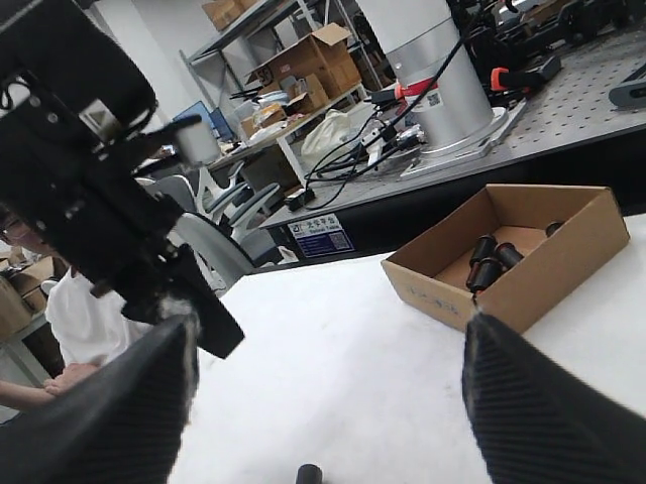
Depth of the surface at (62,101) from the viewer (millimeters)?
That's 261mm.

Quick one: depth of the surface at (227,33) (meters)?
That's 4.185m.

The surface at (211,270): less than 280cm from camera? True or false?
true

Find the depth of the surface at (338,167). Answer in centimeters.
Close to 86.8cm.

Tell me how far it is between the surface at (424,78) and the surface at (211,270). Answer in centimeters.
About 81.5cm, straight-line.

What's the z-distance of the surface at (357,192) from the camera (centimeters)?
73.4cm from the camera.

